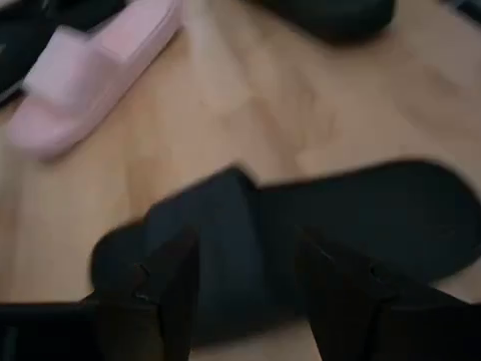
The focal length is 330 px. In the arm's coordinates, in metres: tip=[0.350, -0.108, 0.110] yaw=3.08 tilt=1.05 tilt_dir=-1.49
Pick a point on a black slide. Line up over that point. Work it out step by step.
Black slide: at (398, 209)
Going straight down, the gripper lands at: (276, 316)
Gap right in the image ≈ 0.081 m
Gap up in the image ≈ 0.060 m
Image right, in the arm's axes = (cos(yaw), sin(yaw)) = (cos(3.08), sin(3.08)) = (-0.998, 0.062)
Image up, in the arm's axes = (-sin(yaw), cos(yaw)) = (-0.062, -0.998)
Move = gap right × image right + gap up × image up = 0.081 × (-0.998, 0.062) + 0.060 × (-0.062, -0.998) = (-0.085, -0.055) m
New position = tip + move = (0.350, -0.108) + (-0.085, -0.055) = (0.265, -0.163) m
Distance to move = √((-0.085)² + (-0.055)²) = 0.101 m
Lined up before the move (within 0.02 m)? 0.101 ≥ 0.02, so no
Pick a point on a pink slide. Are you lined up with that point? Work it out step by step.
Pink slide: at (88, 68)
Going straight down, the gripper lands at: (276, 316)
Gap right in the image ≈ -0.154 m
Gap up in the image ≈ 0.237 m
Image right, in the arm's axes = (cos(yaw), sin(yaw)) = (cos(3.08), sin(3.08)) = (-0.998, 0.062)
Image up, in the arm's axes = (-sin(yaw), cos(yaw)) = (-0.062, -0.998)
Move = gap right × image right + gap up × image up = -0.154 × (-0.998, 0.062) + 0.237 × (-0.062, -0.998) = (0.139, -0.246) m
New position = tip + move = (0.350, -0.108) + (0.139, -0.246) = (0.489, -0.354) m
Distance to move = √(0.139² + (-0.246)²) = 0.283 m
Lined up (within 0.02 m)? 0.283 ≥ 0.02, so no
